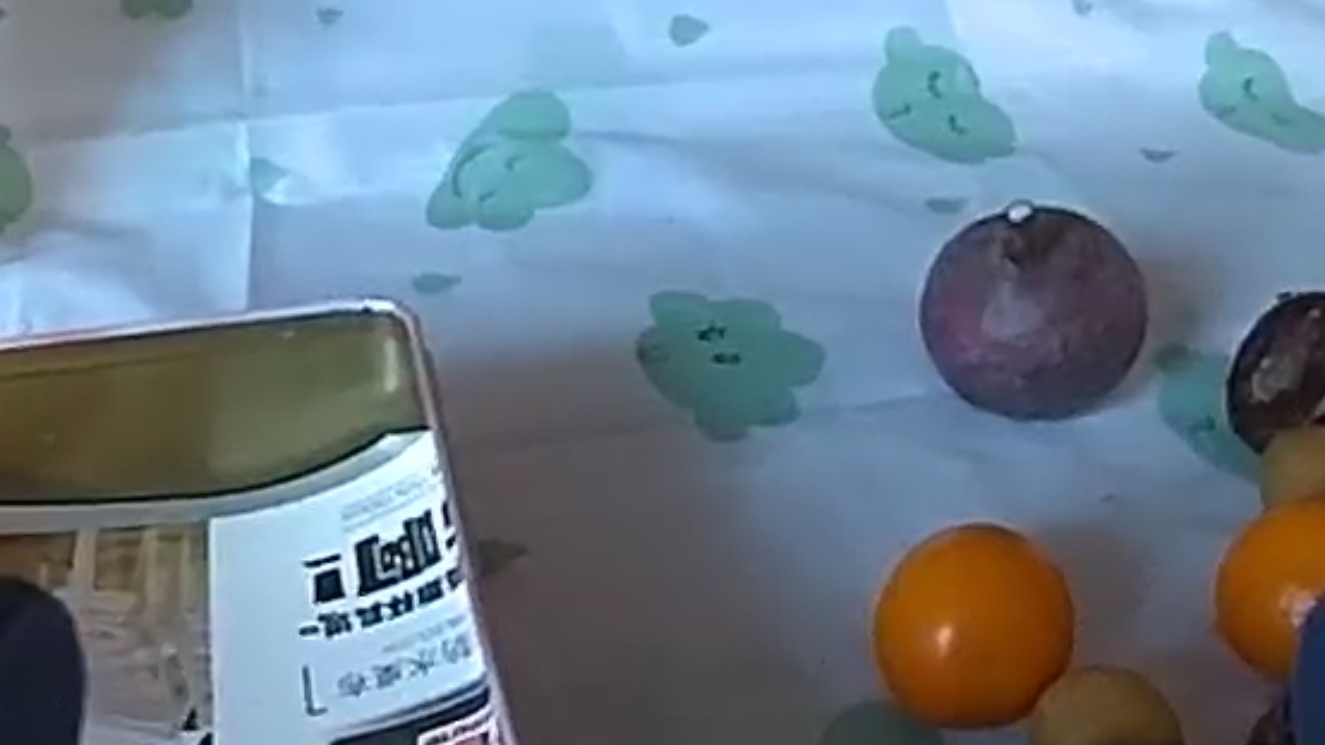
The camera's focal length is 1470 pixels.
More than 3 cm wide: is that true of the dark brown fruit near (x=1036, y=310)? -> yes
